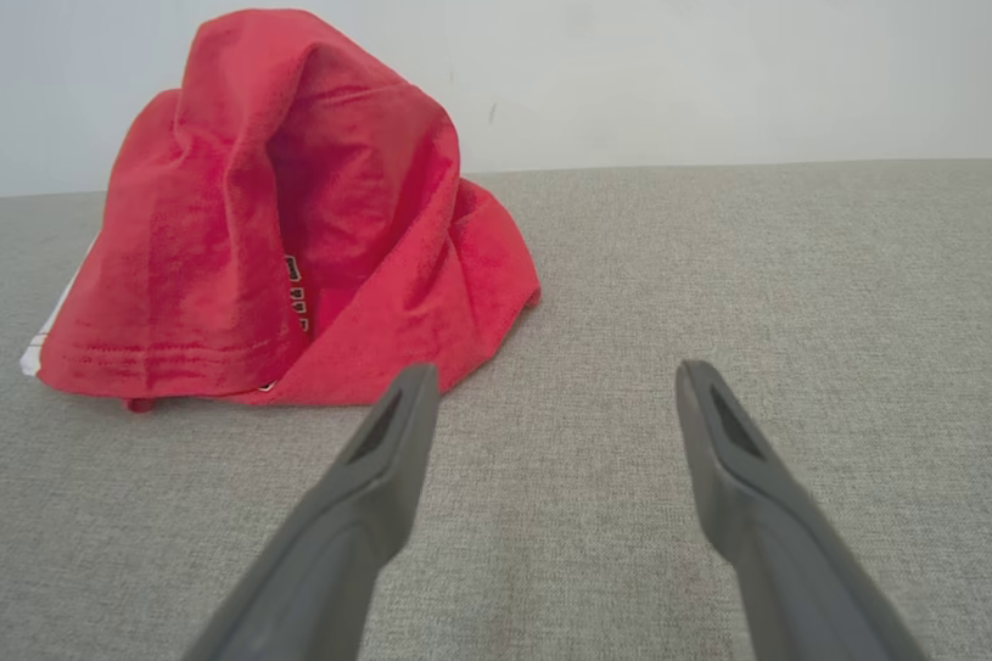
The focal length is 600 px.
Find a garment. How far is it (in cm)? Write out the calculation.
Pixel: (285, 211)
Opposite edges: (113, 171), (502, 340)
Size in pixels = √((502 - 113)² + (340 - 171)²) = 424 px
Physical size ≈ 15.7 cm
Depth = focal length × physical size / size in pixels = 600 × 15.7 / 424 = 22.2 cm
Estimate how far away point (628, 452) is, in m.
0.209
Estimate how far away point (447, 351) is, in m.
0.230
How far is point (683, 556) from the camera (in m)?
0.180
